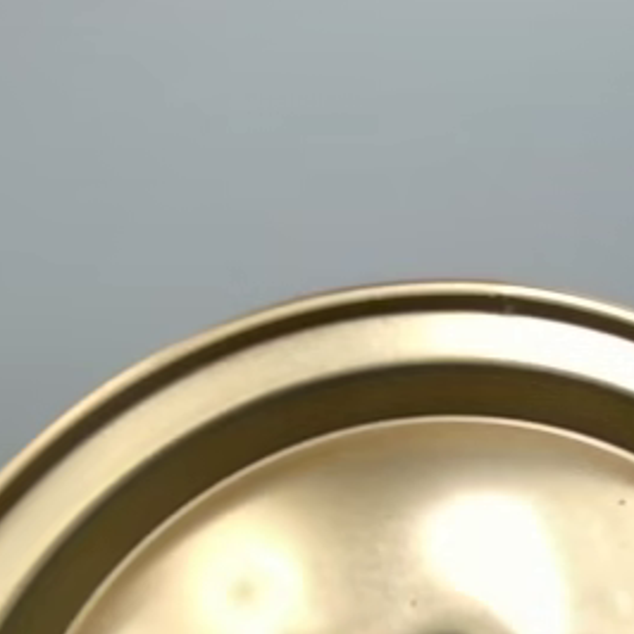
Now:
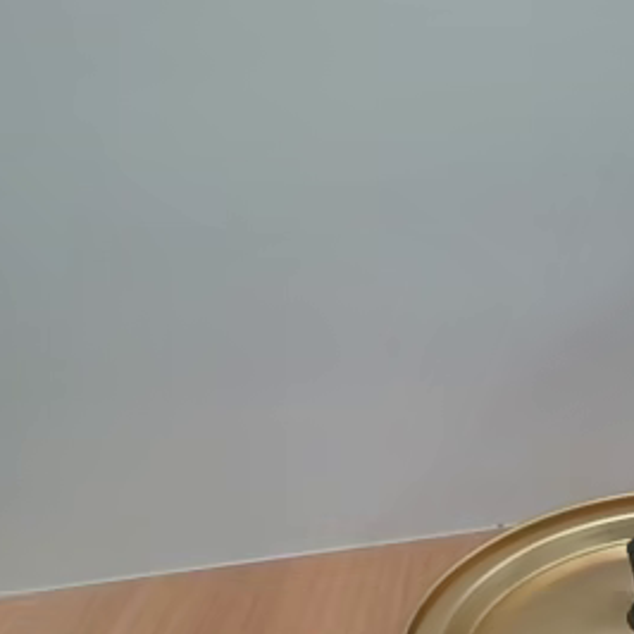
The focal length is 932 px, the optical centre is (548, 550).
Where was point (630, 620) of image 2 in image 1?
out of view
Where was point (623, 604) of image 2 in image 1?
out of view
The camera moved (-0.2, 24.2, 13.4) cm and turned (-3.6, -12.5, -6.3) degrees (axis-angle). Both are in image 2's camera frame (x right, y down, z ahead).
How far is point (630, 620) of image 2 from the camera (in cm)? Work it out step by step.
In image 1: out of view, so can't triangulate
Estimated depth ≈ 26.9 cm
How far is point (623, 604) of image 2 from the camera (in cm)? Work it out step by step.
In image 1: out of view, so can't triangulate
Estimated depth ≈ 28.0 cm
